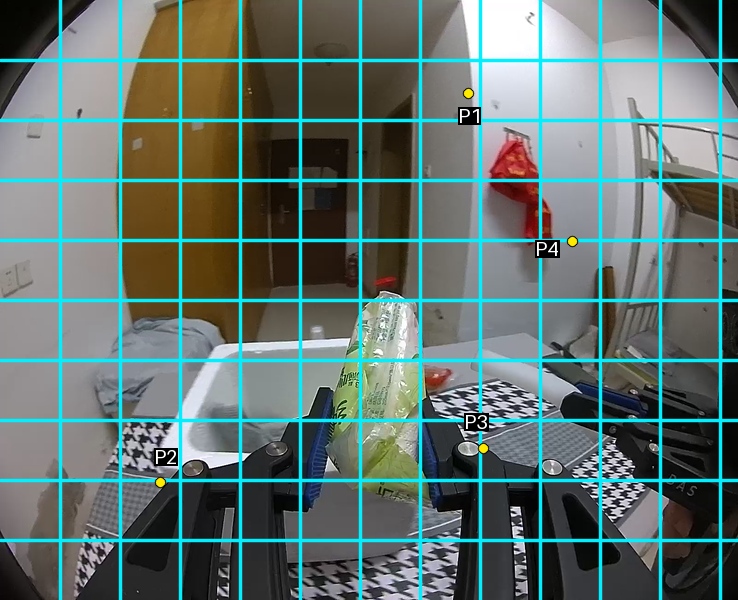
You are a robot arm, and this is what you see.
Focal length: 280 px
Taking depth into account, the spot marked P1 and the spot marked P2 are 185.5 cm apart.
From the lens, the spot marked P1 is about 109.8 cm away.
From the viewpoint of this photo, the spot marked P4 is 156.1 cm away.
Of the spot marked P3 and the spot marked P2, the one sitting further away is the spot marked P2.
